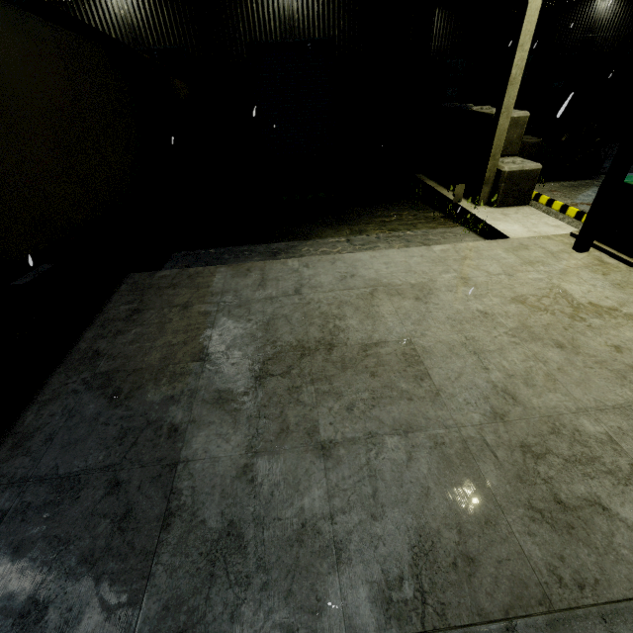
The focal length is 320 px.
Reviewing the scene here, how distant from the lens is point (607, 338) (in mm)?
3717

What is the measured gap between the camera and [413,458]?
8.77 ft

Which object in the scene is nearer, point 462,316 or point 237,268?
point 462,316

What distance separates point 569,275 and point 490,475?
12.9 feet

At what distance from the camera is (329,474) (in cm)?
260

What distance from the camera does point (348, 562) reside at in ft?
6.95

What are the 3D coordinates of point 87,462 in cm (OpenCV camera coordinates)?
(-202, 128, 279)

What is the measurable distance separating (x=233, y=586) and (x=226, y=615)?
0.47 ft

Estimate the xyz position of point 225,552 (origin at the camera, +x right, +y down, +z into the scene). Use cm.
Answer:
(-64, 164, 220)

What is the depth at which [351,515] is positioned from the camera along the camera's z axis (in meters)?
2.34

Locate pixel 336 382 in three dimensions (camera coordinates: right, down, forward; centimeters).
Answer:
(22, 70, 338)

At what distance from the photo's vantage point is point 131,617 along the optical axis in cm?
195

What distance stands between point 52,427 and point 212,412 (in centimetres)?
155

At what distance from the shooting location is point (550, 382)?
3.25m

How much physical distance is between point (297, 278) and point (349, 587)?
401cm

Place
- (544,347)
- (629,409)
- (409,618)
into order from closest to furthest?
(409,618) → (629,409) → (544,347)

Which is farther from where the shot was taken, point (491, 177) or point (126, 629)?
point (491, 177)

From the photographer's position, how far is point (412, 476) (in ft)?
8.38

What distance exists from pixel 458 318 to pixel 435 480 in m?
2.26

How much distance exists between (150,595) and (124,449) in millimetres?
1232

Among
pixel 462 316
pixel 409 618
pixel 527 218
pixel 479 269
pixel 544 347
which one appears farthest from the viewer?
pixel 527 218

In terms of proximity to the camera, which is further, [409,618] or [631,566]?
[631,566]

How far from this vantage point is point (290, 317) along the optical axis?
14.3ft
